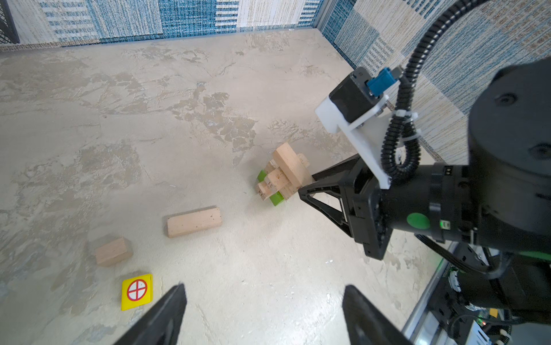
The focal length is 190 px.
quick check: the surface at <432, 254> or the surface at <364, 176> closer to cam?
The surface at <364, 176> is the nearer one.
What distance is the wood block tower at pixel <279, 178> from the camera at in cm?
It's about 27.1 cm away.
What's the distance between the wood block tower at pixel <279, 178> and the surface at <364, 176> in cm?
Roughly 11.6 cm.
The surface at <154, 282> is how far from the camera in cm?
25.2 cm.
